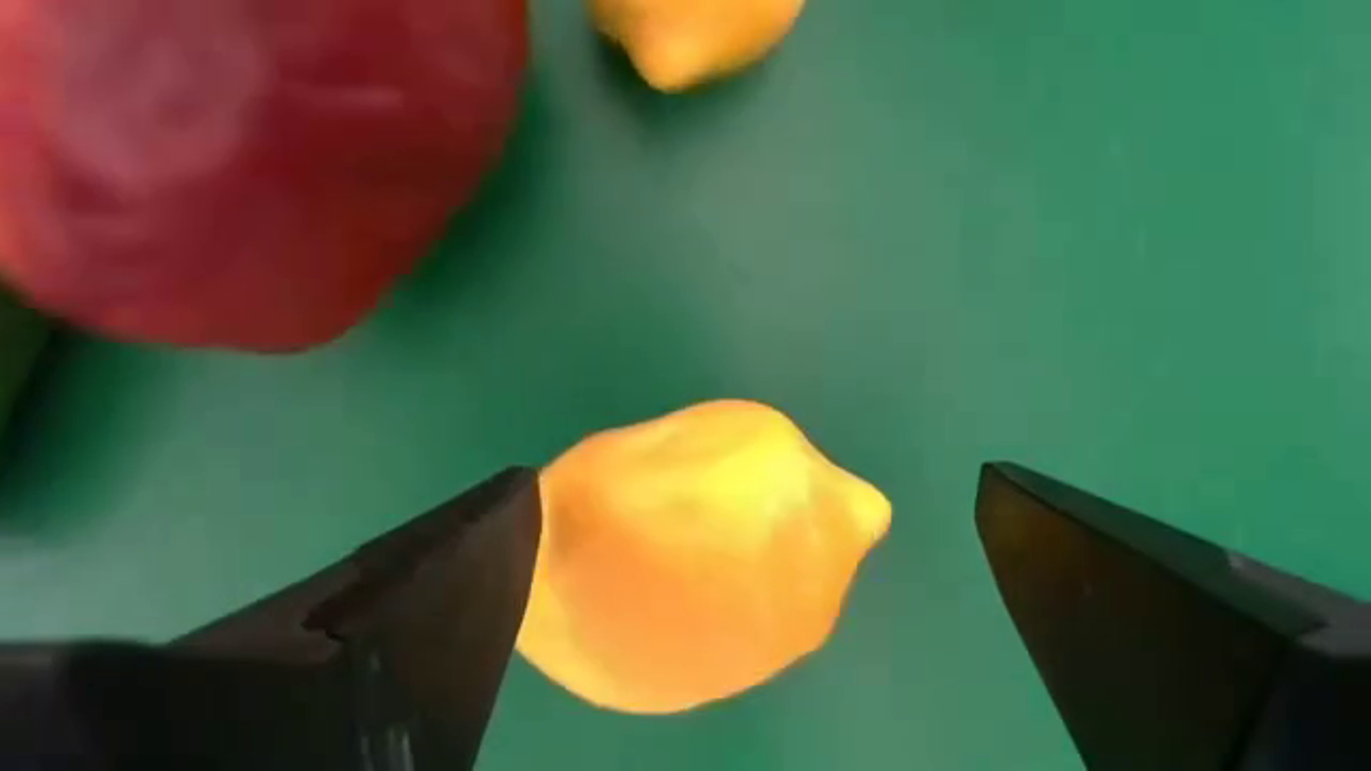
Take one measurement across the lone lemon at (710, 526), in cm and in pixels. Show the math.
Physical size ≈ 5.8 cm
Opposite edges: (686, 709), (728, 399)
Size in pixels = √((728 - 686)² + (709 - 399)²) = 313 px
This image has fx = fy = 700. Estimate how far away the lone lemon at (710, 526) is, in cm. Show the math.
Distance from the camera = focal length · physical size / size in pixels = 700 · 5.8 / 313 = 13.0 cm
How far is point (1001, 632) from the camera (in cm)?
16.6
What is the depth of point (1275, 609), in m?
0.06
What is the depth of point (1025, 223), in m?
0.16
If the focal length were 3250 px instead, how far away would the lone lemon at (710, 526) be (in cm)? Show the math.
Distance from the camera = focal length · physical size / size in pixels = 3250 · 5.8 / 313 = 60.2 cm
